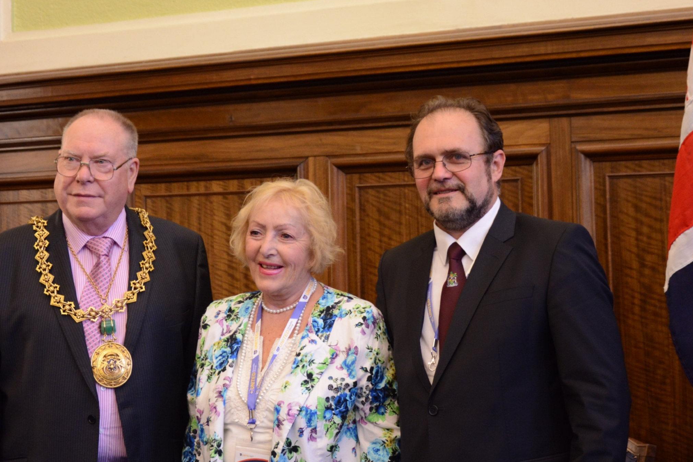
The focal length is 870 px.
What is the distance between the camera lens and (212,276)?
12.2ft

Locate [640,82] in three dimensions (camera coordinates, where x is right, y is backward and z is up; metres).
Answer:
(1.04, -3.04, 0.52)

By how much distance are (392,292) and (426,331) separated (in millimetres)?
194

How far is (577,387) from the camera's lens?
6.88ft

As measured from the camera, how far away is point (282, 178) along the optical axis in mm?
3154

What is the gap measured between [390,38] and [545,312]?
58.6 inches

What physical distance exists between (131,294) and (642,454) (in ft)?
5.07

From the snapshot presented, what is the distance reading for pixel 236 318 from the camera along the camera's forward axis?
2.52 meters

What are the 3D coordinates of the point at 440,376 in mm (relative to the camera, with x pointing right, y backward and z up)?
(237, -2220, -369)

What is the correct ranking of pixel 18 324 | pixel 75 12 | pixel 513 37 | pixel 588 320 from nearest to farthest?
pixel 588 320 < pixel 18 324 < pixel 513 37 < pixel 75 12

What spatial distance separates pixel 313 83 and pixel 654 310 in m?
1.54

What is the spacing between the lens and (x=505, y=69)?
3.18 metres

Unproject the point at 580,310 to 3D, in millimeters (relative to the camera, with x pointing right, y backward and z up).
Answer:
(577, -2143, -195)

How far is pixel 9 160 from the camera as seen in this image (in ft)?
13.0

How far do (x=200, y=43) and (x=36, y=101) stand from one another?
788 mm

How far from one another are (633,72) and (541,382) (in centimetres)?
137

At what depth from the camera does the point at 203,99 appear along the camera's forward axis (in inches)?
142

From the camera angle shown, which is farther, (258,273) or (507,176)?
(507,176)

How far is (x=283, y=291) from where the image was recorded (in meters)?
2.47

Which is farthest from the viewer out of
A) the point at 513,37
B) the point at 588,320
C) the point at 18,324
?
the point at 513,37

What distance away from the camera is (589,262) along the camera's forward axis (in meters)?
2.23

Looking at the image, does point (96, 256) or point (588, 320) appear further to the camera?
point (96, 256)

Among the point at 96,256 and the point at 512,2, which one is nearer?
the point at 96,256
